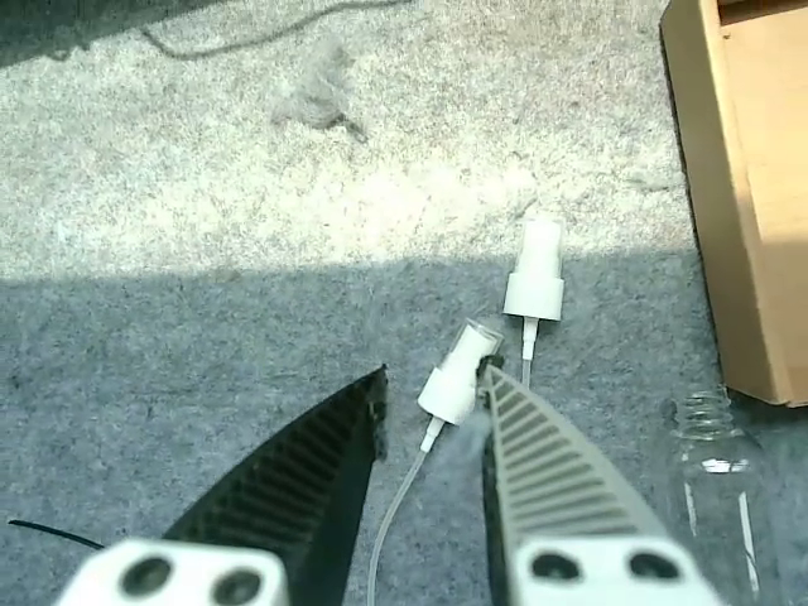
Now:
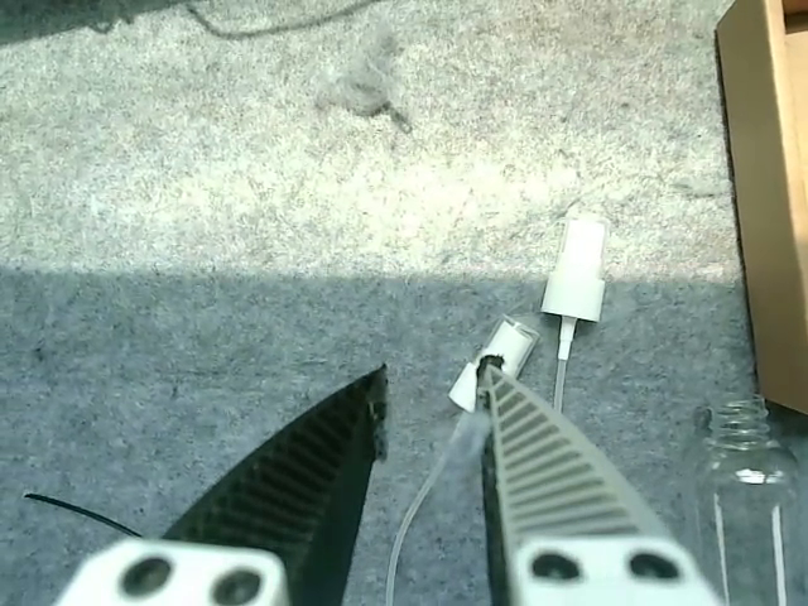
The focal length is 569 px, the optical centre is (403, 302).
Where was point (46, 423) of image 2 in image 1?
[26, 450]
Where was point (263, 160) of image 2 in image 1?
[223, 178]
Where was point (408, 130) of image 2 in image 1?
[364, 140]
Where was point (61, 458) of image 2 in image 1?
[42, 484]
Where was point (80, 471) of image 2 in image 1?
[61, 495]
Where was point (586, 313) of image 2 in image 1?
[547, 313]
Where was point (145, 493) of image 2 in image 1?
[127, 513]
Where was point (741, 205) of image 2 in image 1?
[694, 196]
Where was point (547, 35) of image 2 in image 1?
[494, 39]
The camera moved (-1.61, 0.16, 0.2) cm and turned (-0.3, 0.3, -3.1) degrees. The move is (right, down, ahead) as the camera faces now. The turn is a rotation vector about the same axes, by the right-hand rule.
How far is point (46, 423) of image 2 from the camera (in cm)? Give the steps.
Match in image 1: (26, 450)
Lens distortion: small
Without the rotation = (26, 450) rotated by (0.3, -0.3, 3.1) degrees = (15, 427)
Parallax in x = 15 - 46 = -31 px
Pixels from centre = 15 - 403 = -388 px
Depth = (focal length * move right - pixels from centre * move ahead) / parallax = (569 * (-1.61) - (-388) * 0.2) / (-31) = (-916.09 - (-77.6)) / (-31) = -838.49 / (-31) = 27.0 cm
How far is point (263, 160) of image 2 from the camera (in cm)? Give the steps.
Match in image 1: (223, 178)
Lens distortion: small
Without the rotation = (223, 178) rotated by (0.3, -0.3, 3.1) degrees = (227, 165)
Parallax in x = 227 - 263 = -36 px
Pixels from centre = 227 - 403 = -176 px
Depth = (focal length * move right - pixels from centre * move ahead) / parallax = (569 * (-1.61) - (-176) * 0.2) / (-36) = (-916.09 - (-35.2)) / (-36) = -880.89 / (-36) = 24.5 cm
